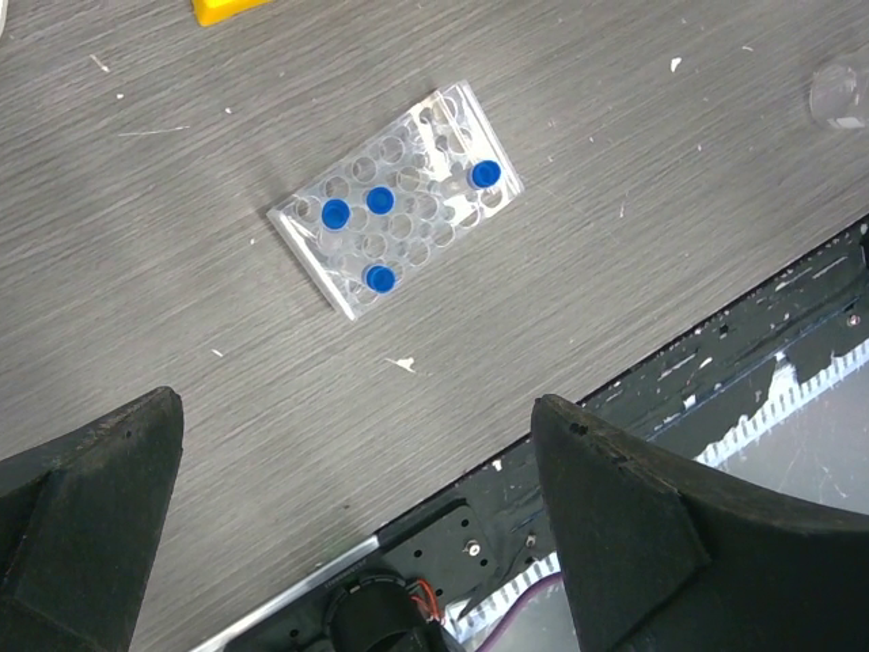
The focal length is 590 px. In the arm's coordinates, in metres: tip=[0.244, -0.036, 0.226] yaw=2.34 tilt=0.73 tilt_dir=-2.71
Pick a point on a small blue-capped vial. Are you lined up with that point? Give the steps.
Small blue-capped vial: pixel (379, 200)
Spot straight below the gripper: (257, 295)
Error right in the picture ≈ 0.049 m
Error up in the picture ≈ 0.053 m
Picture right, in the arm's axes = (cos(yaw), sin(yaw)) = (cos(2.34), sin(2.34)) = (-0.696, 0.718)
Picture up, in the arm's axes = (-sin(yaw), cos(yaw)) = (-0.718, -0.696)
Move = error right · picture right + error up · picture up = 0.049 · (-0.696, 0.718) + 0.053 · (-0.718, -0.696) = (-0.072, -0.002) m
Goal = tip + move = (0.244, -0.036) + (-0.072, -0.002) = (0.172, -0.038) m
Length of the move = √((-0.072)² + (-0.002)²) = 0.072 m
Lined up (within 0.02 m)? 0.072 ≥ 0.02, so no
